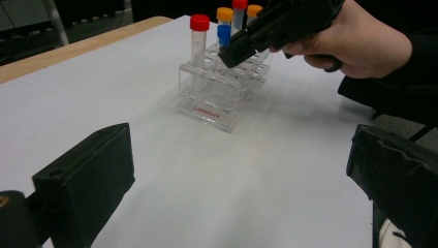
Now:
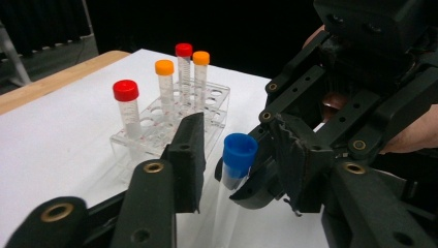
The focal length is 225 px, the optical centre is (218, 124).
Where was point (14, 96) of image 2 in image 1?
[79, 46]
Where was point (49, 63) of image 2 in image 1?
[86, 35]
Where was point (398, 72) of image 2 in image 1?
out of view
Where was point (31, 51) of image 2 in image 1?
[71, 22]
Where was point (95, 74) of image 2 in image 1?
[146, 32]
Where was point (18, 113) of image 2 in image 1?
[87, 56]
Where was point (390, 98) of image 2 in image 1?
moved
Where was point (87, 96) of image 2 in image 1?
[142, 48]
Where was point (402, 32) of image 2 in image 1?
out of view
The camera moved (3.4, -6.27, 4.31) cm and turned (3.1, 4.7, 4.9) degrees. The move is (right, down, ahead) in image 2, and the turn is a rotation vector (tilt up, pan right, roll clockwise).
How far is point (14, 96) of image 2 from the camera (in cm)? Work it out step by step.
In image 1: (79, 46)
Lens distortion: small
Without the rotation = (79, 46) rotated by (-3.1, -4.7, -4.9) degrees = (49, 69)
Shift in x = 49 − 14 = 35 px
Pixels from centre = 49 − 218 = -169 px
Depth = (focal length × move right − pixels from centre × move ahead) ÷ shift = (225 × 3.4 − (-169) × 4.31) ÷ 35 = (765 − (-728.39)) ÷ 35 = 1493.39 ÷ 35 = 42.7 cm
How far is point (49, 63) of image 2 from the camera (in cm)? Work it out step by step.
In image 1: (86, 35)
Lens distortion: small
Without the rotation = (86, 35) rotated by (-3.1, -4.7, -4.9) degrees = (56, 57)
Shift in x = 56 − 49 = 7 px, too small to triangulate
Estimated depth ≈ 181.2 cm
